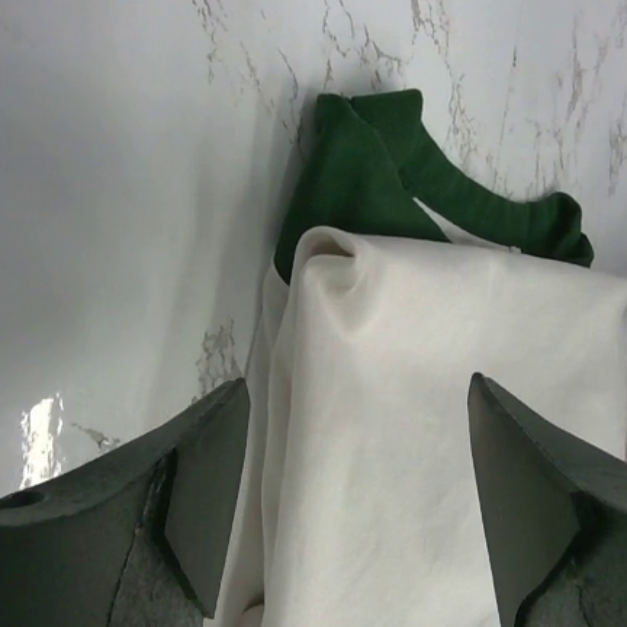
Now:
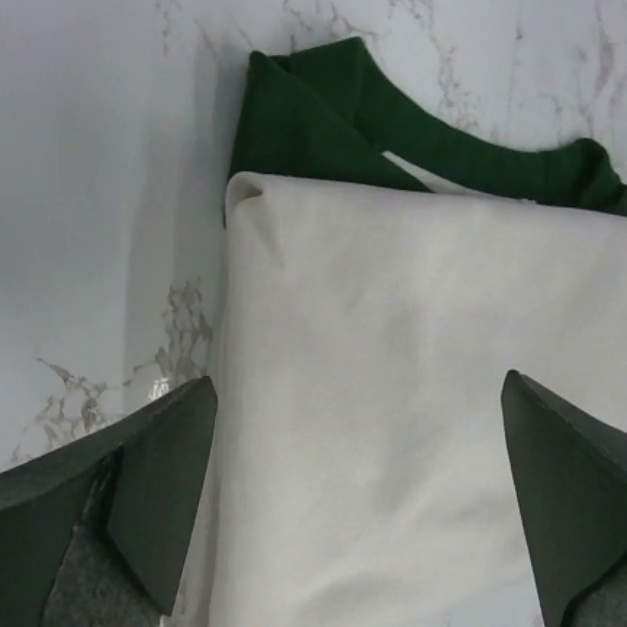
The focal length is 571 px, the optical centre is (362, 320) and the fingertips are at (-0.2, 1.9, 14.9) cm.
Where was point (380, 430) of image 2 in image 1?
[417, 478]
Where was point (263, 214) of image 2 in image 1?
[337, 271]
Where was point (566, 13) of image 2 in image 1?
[551, 40]
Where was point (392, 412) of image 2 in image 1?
[424, 459]
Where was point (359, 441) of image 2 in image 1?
[398, 491]
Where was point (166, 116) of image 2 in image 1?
[212, 152]
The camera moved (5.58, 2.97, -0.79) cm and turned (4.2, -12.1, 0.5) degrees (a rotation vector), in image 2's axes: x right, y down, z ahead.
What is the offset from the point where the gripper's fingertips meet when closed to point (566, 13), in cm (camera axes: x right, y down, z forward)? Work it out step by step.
Same point in image 1: (551, 40)
Lens distortion: small
Corrected for the turn = (551, 40) rotated by (-4.2, 12.1, -0.5) degrees = (685, 64)
Disparity in x = 685 − 566 = 119 px
Pixels from centre = 685 − 362 = 323 px
Depth = (focal length × move right − pixels from centre × move ahead) ÷ disparity = (571 × 5.58 − 323 × (-0.79)) ÷ 119 = (3186.18 − (-255.17)) ÷ 119 = 3441.35 ÷ 119 = 28.9 cm
Right of the camera ≈ 10.5 cm
Down from the camera ≈ -15.7 cm
From the fingertips = (right, down, depth) − fingertips = (10.5, -15.7, 28.9) − (-0.2, 1.9, 14.9) = (10.7, -17.6, 14.0) cm
Between the fingers? no
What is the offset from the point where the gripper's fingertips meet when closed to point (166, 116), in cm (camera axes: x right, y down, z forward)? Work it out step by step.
Same point in image 1: (212, 152)
Lens distortion: small
Corrected for the turn = (212, 152) rotated by (-4.2, 12.1, -0.5) degrees = (336, 202)
Disparity in x = 336 − 166 = 170 px
Pixels from centre = 336 − 362 = -26 px
Depth = (focal length × move right − pixels from centre × move ahead) ÷ disparity = (571 × 5.58 − (-26) × (-0.79)) ÷ 170 = (3186.18 − 20.54) ÷ 170 = 3165.64 ÷ 170 = 18.6 cm
Right of the camera = (x − centre x) × depth ÷ focal length = (166 − 362) × 18.6 ÷ 571 = -6.4 cm
Down from the camera = (y − centre y) × depth ÷ focal length = (116 − 320) × 18.6 ÷ 571 = -6.6 cm
From the fingertips = (right, down, depth) − fingertips = (-6.4, -6.6, 18.6) − (-0.2, 1.9, 14.9) = (-6.2, -8.5, 3.7) cm
Between the fingers? no
